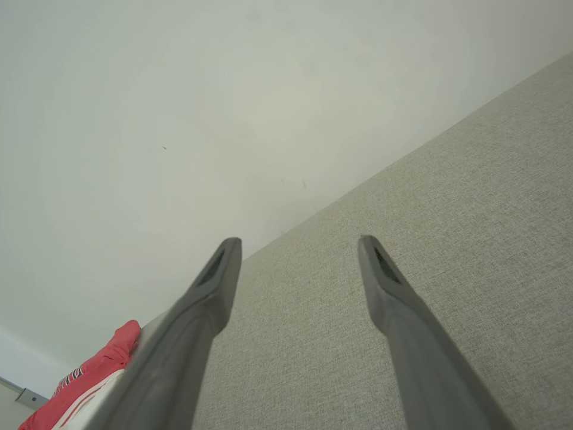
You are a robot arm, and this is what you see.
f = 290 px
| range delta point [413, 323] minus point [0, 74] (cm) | -56 |
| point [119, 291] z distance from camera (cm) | 86 |
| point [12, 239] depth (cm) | 82 |
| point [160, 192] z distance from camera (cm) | 70 |
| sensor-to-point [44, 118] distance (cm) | 65 |
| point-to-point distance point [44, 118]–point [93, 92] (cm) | 14 |
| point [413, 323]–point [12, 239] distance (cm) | 107 |
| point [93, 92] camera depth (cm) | 62 |
